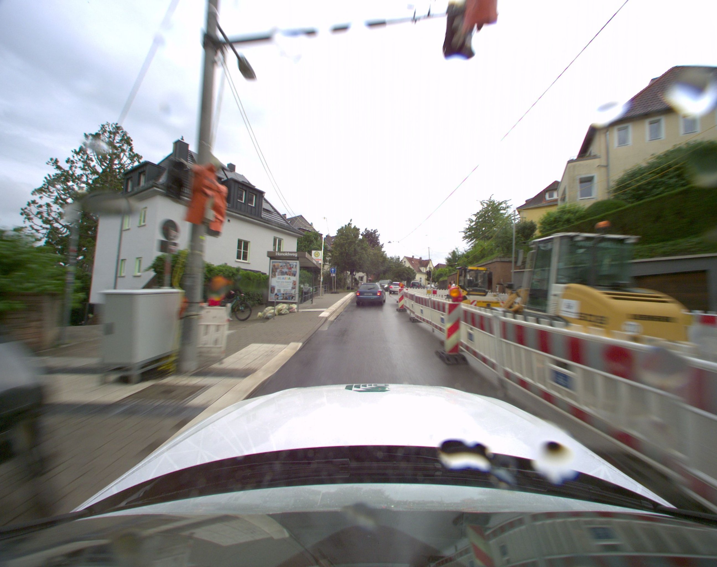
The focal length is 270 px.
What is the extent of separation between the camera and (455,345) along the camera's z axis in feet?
17.6

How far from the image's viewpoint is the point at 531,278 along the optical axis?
5953 mm

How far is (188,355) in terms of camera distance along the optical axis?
441 cm

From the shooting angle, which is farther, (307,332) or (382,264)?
(382,264)

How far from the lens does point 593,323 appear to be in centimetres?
425

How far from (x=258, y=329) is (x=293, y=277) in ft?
13.8

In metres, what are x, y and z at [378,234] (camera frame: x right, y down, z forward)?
(3.59, -11.72, 66.76)

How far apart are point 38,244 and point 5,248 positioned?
41.3 inches

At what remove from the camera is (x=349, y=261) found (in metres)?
31.8

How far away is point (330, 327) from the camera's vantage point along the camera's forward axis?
9071 millimetres

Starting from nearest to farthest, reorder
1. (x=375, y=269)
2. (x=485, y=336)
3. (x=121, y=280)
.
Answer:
(x=485, y=336)
(x=121, y=280)
(x=375, y=269)

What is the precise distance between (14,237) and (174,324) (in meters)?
4.68

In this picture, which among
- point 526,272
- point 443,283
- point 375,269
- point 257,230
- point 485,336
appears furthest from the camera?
point 375,269

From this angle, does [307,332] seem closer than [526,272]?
No

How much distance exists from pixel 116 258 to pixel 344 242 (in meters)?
19.8

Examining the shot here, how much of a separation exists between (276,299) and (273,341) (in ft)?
19.2

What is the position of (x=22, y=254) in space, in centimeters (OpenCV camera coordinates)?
(-698, -55, 549)

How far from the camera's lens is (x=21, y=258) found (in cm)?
546

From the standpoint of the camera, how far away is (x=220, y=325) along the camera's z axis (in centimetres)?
502

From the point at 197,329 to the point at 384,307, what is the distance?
12.1 metres

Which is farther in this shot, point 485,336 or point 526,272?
point 526,272

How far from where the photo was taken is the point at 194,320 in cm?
447

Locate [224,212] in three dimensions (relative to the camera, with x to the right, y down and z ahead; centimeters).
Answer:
(-264, -129, 510)
